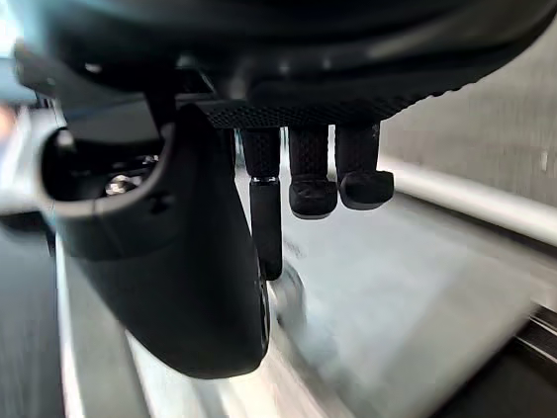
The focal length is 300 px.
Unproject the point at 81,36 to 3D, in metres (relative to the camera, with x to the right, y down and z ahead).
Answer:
(-0.030, -0.026, 0.046)

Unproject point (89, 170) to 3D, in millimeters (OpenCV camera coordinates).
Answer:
(-33, -7, 54)

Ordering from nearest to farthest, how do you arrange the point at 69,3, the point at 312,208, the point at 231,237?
the point at 69,3 → the point at 231,237 → the point at 312,208

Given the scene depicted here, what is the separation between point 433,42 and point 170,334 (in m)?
0.07

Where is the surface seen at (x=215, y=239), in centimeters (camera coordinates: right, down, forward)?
(-1.3, 0.6, 6.2)

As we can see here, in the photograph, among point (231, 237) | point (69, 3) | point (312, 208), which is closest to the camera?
point (69, 3)

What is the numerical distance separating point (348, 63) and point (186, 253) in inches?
1.80

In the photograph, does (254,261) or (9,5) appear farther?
(254,261)

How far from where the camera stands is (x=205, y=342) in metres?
0.07

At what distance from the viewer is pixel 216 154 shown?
0.215 ft

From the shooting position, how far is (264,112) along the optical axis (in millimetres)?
78

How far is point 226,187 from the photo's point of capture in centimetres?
6.7

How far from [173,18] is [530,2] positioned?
0.06 meters

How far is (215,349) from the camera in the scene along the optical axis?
69 mm

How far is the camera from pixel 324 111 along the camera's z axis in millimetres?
80

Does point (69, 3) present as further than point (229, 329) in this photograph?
No

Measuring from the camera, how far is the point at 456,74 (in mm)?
56

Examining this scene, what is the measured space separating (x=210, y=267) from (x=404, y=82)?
2.12 inches

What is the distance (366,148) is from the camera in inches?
4.48

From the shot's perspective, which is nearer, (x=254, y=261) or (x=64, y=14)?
(x=64, y=14)

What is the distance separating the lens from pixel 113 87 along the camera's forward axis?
5.1 centimetres
